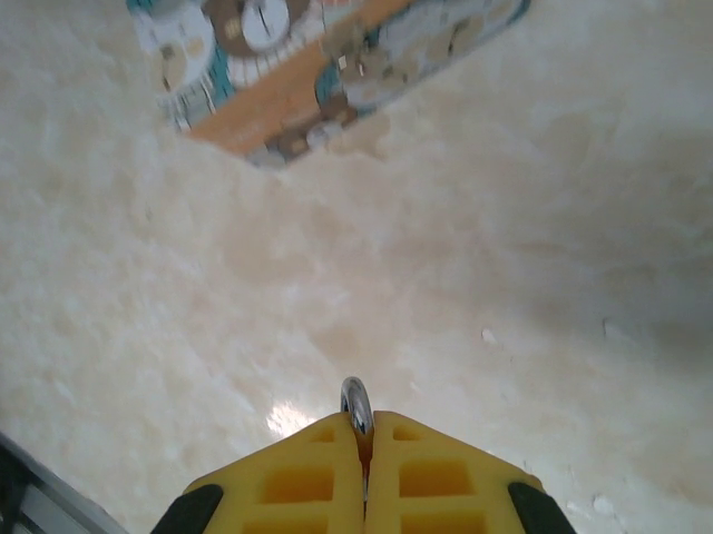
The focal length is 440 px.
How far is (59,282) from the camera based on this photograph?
324 mm

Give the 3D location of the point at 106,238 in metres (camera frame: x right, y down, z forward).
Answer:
(-0.178, -0.024, 0.309)

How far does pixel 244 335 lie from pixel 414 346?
4.03 inches

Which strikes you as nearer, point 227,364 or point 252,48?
point 252,48

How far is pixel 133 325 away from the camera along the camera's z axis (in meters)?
0.291

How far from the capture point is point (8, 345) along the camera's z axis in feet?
1.115

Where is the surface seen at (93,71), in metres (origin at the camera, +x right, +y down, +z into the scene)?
(-0.203, -0.154, 0.333)

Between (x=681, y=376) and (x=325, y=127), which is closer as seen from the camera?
(x=681, y=376)

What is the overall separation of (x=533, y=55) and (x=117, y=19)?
0.997 feet

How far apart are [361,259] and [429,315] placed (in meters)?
0.047

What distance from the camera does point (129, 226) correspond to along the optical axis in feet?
0.989

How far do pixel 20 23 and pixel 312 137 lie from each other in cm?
33.1

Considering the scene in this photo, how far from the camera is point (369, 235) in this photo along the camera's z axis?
0.233 m

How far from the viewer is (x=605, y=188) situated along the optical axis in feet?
0.628

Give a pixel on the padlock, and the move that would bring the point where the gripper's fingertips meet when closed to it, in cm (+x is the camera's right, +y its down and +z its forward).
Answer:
(357, 398), offset (-0.1, -0.9, -0.3)

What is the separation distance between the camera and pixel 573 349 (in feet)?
0.625

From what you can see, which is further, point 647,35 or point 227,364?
point 227,364

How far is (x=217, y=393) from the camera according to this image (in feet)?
0.853
